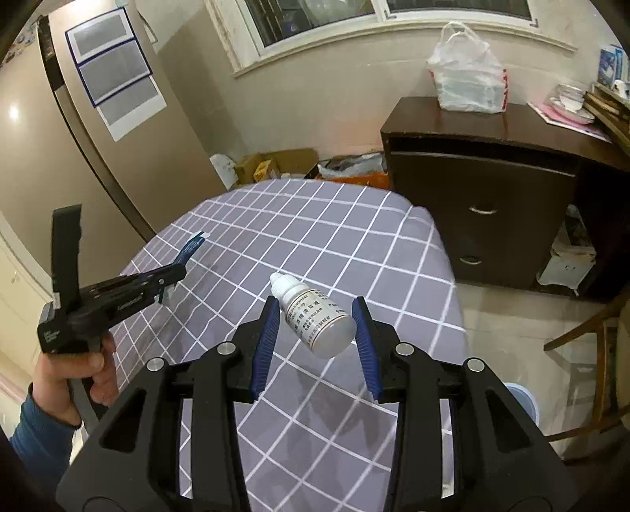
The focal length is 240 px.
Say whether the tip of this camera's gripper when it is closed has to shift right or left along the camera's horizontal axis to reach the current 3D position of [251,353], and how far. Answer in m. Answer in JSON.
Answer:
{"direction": "left", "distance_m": 0.024}

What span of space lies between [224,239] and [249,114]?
3.827 feet

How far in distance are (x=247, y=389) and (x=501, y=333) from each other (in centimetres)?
96.5

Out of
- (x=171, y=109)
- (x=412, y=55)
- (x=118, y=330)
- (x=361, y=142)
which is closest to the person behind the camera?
(x=118, y=330)

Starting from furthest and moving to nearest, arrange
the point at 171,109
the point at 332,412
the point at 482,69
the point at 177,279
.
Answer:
the point at 171,109 → the point at 482,69 → the point at 177,279 → the point at 332,412

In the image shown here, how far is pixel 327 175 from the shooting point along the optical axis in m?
1.019

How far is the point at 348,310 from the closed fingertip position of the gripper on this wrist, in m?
0.073

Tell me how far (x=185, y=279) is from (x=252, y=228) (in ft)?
0.385

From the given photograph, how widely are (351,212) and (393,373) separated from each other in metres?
0.227

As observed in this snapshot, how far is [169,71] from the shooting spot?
3.668ft

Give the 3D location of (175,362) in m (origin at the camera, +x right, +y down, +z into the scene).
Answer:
(-0.149, 0.126, 0.202)

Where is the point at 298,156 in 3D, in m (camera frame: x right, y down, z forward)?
(-0.098, -0.478, 1.279)

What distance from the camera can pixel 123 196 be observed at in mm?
710

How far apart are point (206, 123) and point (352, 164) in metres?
1.099

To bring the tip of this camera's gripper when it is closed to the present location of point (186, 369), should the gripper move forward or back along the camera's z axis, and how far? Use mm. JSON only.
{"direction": "back", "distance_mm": 58}

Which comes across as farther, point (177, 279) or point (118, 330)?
point (118, 330)

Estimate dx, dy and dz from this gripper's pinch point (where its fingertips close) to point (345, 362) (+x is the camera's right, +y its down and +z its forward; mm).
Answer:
(20, 52, 34)

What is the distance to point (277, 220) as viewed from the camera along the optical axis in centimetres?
31.5

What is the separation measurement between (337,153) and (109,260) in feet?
3.776

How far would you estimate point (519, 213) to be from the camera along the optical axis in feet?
1.650

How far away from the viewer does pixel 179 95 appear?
1.266 m

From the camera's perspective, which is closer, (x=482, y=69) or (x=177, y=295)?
(x=177, y=295)

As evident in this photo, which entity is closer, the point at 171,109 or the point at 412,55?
the point at 412,55

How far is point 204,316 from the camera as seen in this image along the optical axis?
23.7cm

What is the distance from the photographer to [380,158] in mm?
880

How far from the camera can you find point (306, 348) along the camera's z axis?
18.1 cm

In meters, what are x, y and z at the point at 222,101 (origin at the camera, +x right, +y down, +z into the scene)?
(-0.560, -0.848, 1.196)
